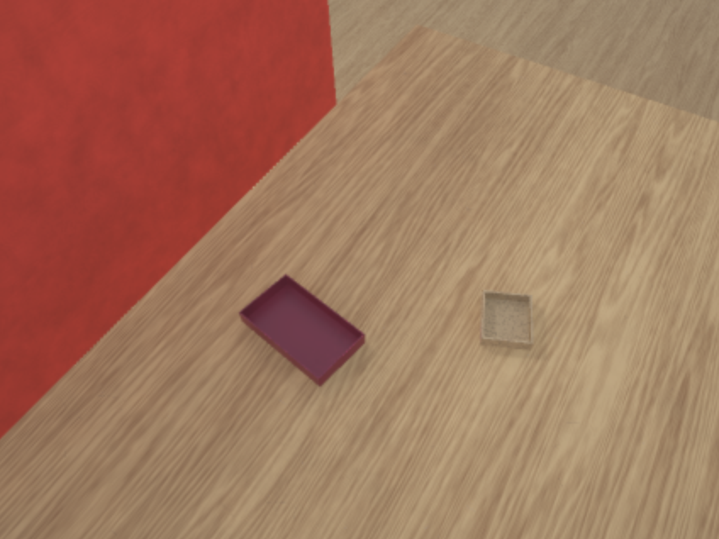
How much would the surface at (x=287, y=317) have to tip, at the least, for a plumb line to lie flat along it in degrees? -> 90
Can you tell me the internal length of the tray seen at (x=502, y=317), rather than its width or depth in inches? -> 3.2
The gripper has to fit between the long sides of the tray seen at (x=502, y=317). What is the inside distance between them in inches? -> 2.7
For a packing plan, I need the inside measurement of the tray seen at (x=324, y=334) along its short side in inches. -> 3.6
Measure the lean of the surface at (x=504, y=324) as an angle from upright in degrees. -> 90
